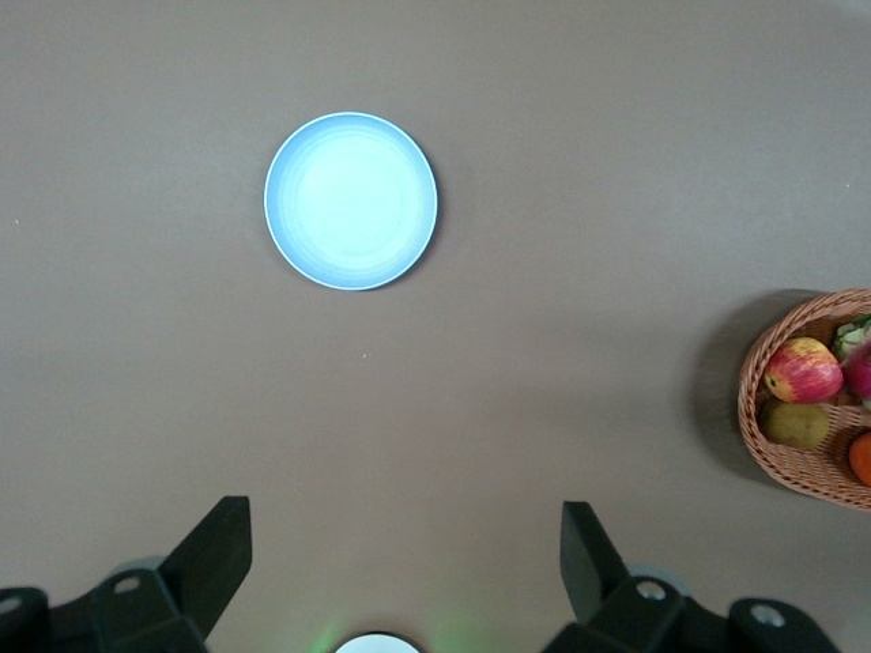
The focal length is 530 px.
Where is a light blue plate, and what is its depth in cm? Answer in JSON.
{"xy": [353, 200], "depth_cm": 62.0}
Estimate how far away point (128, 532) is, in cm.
70.2
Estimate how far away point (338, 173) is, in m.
0.615
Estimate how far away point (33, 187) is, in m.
0.631
